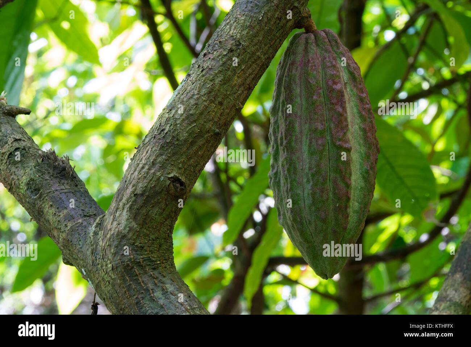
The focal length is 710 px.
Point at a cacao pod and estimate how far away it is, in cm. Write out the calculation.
Position in the image: (321, 147)
Endpoints: (317, 31), (326, 278)
Apparent size = √((326 − 317)² + (278 − 31)²) = 247 px
Actual size ≈ 19.0 cm
Depth = focal length × actual size / apparent size = 710 × 19.0 / 247 = 54.6 cm
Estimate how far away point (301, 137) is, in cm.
54.3
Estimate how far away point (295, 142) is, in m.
0.54
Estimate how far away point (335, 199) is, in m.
0.54
